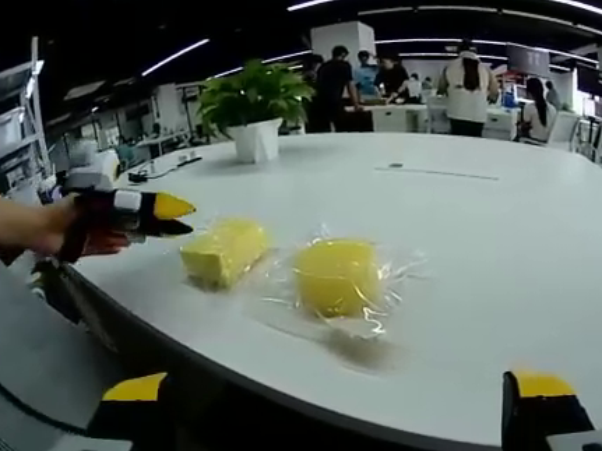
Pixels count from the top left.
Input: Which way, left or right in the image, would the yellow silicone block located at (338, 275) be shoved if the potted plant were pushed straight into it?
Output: right
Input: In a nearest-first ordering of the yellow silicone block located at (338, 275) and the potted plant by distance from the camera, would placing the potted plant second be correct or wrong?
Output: correct
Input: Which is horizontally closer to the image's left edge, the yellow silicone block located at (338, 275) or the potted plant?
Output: the potted plant
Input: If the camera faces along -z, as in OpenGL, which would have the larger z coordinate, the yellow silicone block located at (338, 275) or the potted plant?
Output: the yellow silicone block
